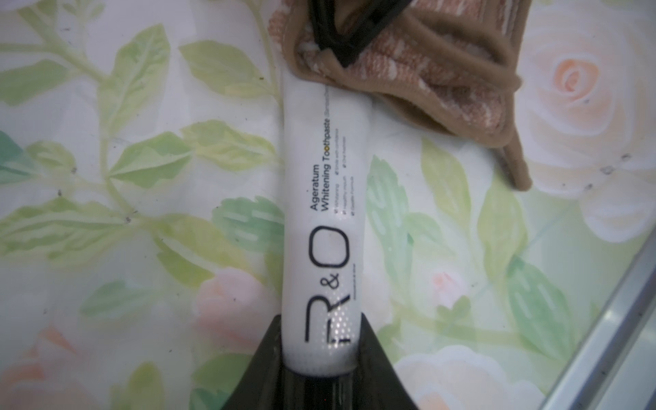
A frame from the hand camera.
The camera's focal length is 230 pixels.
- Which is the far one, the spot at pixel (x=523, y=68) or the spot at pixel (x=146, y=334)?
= spot at pixel (x=523, y=68)
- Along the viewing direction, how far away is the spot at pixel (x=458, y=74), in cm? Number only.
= 9.5
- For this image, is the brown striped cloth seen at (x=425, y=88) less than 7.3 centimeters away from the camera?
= no
